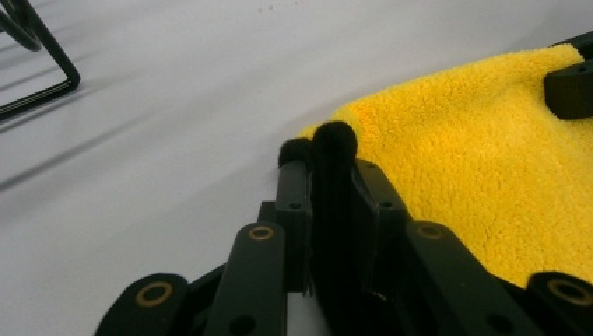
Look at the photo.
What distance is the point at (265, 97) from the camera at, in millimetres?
133
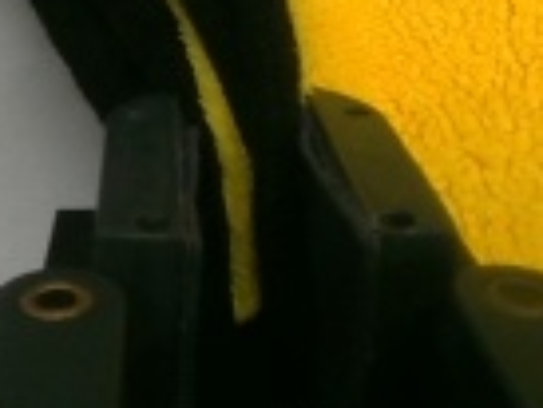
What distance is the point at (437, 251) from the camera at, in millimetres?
76
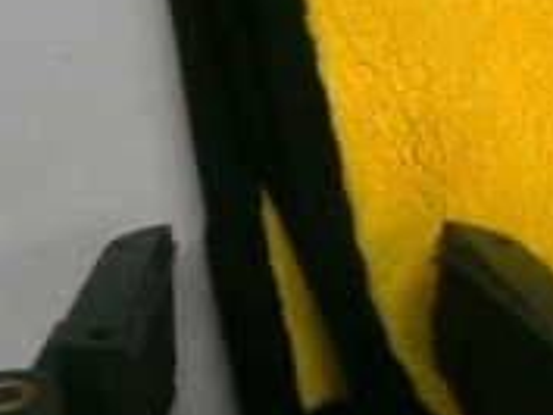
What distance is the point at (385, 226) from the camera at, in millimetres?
103
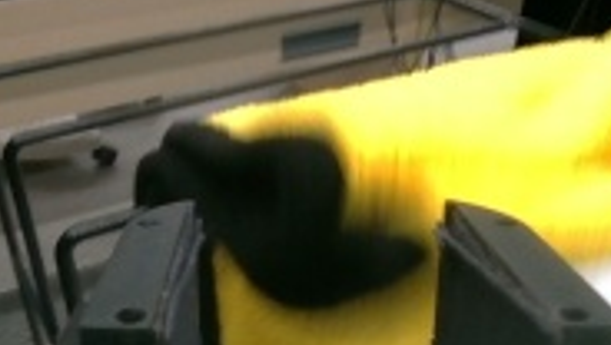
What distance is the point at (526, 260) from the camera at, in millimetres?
84
